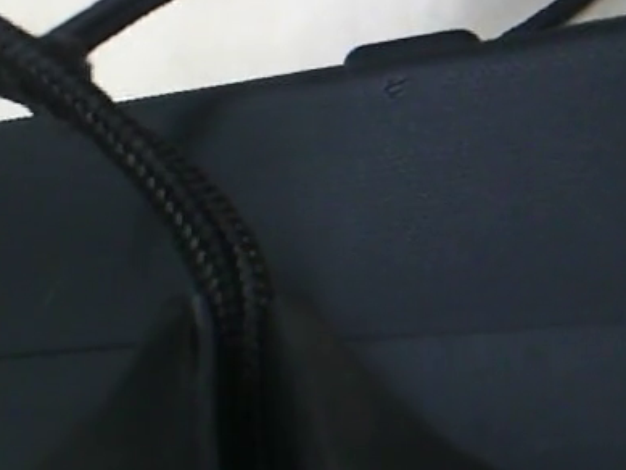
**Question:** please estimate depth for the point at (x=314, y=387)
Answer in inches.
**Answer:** 4 in.

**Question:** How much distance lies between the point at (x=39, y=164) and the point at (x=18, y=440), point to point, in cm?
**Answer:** 6 cm.

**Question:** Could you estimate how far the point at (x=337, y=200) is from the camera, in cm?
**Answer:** 16 cm.

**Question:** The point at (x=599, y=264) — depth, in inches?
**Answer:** 6 in.

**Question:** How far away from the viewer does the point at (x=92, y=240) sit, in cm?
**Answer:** 17 cm.

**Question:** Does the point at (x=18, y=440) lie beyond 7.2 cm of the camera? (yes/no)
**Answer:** Yes.

